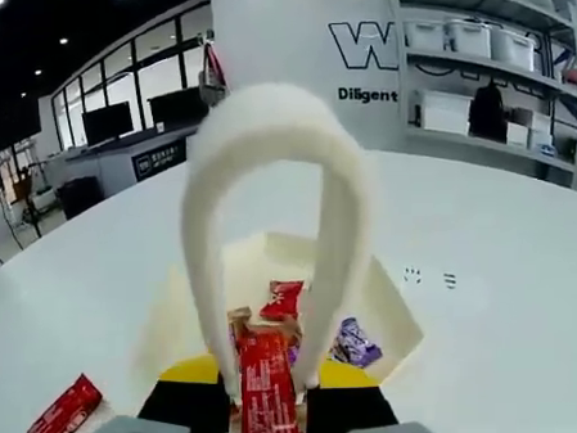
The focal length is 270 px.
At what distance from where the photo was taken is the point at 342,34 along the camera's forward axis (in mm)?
1855

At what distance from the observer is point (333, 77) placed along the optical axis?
2.057m

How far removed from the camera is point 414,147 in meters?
1.878

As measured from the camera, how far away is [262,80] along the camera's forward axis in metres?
2.234

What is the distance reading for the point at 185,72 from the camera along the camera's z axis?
2.991 m

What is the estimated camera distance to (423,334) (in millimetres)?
149

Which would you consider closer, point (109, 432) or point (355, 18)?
point (109, 432)

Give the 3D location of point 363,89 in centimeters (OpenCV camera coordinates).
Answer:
(63.2, -105.8, 201.6)

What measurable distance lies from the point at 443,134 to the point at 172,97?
2757mm

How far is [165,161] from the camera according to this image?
1969mm

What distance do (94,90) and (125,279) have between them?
17.054ft

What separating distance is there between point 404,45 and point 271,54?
3.871 ft

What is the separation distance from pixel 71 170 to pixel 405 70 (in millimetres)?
2977

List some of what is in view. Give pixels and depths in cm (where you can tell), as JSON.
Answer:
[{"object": "red snack bar", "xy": [266, 397]}, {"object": "purple packet", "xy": [355, 342], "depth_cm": 17.0}, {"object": "white bench", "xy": [506, 335]}, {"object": "small red packet", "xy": [282, 298], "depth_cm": 21.7}, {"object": "cream container", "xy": [384, 297], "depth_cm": 20.0}]

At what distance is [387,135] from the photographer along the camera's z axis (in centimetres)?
209.0

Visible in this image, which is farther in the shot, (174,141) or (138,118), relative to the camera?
(138,118)

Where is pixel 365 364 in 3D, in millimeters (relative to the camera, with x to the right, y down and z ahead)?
(54, 98, 158)

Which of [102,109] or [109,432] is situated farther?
[102,109]
